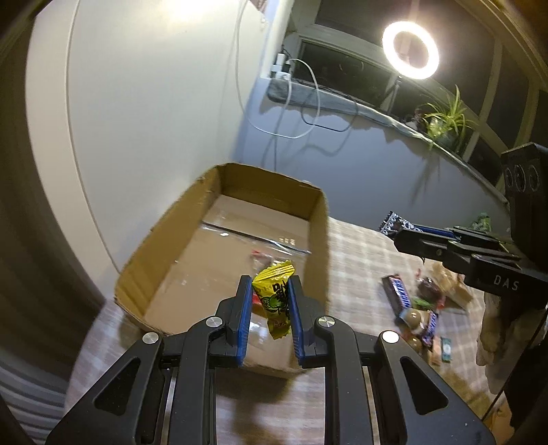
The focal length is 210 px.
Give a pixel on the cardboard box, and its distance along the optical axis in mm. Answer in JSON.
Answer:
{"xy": [171, 236], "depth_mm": 214}

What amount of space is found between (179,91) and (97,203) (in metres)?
0.181

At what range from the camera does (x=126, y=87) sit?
129 mm

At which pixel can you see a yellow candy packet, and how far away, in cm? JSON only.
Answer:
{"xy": [276, 300], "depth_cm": 11.6}

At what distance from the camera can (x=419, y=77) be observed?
521 mm

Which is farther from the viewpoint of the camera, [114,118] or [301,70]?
[301,70]

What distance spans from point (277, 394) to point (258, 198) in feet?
0.907

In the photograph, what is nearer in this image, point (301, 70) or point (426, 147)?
point (426, 147)

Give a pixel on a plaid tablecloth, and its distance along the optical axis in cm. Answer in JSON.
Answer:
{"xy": [360, 260], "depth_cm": 30.1}

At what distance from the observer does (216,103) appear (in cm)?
35.8

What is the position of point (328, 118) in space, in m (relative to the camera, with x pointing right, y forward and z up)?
(0.191, 0.601, 0.354)

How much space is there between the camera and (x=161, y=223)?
0.192m

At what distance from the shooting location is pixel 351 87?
3.539 ft

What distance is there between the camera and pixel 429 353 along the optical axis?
0.619 ft

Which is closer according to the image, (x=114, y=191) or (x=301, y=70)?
(x=114, y=191)

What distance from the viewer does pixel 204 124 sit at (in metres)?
0.342

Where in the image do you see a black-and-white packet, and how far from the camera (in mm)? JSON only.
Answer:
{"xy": [394, 223], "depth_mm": 152}

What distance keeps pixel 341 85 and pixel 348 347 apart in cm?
147.9

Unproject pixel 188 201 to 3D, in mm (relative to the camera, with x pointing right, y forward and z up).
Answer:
(-99, 242, 32)

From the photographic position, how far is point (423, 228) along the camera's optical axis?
0.146m

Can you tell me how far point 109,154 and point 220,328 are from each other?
18.6 cm
